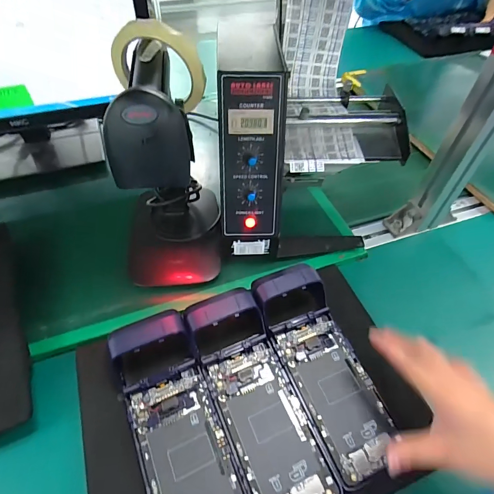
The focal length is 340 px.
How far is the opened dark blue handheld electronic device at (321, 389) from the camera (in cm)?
36.0
